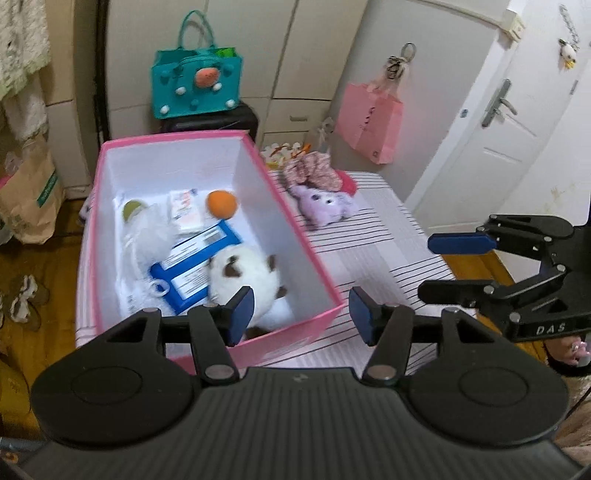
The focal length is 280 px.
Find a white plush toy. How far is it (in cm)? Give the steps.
Position in the image: (236, 267)
Endpoints: (212, 257), (274, 300)
Span in pixels = √((274 − 212)² + (300 − 257)²) = 75 px
True span ≈ 7.5 cm
Distance = focal length × true span / span in pixels = 280 × 7.5 / 75 = 28.0 cm
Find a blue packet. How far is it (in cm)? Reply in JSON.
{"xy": [185, 272], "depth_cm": 29.6}
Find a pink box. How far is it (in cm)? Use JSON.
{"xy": [138, 167], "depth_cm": 32.5}
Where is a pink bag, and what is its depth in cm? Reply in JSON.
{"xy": [370, 115], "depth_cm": 99.8}
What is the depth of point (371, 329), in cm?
10.0
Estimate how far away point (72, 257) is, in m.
0.852
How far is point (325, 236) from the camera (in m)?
0.424
